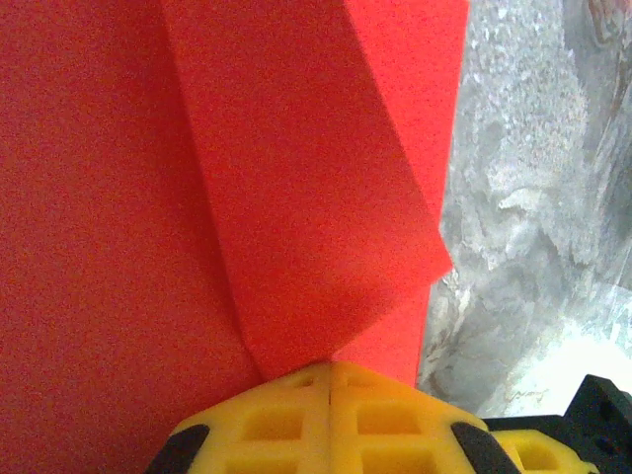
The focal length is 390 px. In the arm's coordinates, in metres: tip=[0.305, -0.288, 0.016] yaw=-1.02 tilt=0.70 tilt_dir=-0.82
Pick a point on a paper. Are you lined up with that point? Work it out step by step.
Paper: at (296, 197)
Going straight down, the gripper lands at: (323, 381)
Gap right in the picture ≈ -0.007 m
Gap up in the picture ≈ 0.046 m
Picture right, in the arm's axes = (cos(yaw), sin(yaw)) = (cos(-1.02), sin(-1.02)) = (0.523, -0.852)
Picture up, in the arm's axes = (-sin(yaw), cos(yaw)) = (0.852, 0.523)
Move = gap right × picture right + gap up × picture up = -0.007 × (0.523, -0.852) + 0.046 × (0.852, 0.523) = (0.036, 0.030) m
Target = tip + move = (0.305, -0.288) + (0.036, 0.030) = (0.341, -0.258) m
Length of the move = √(0.036² + 0.030²) = 0.047 m
Lined up (within 0.02 m)? 0.047 ≥ 0.02, so no
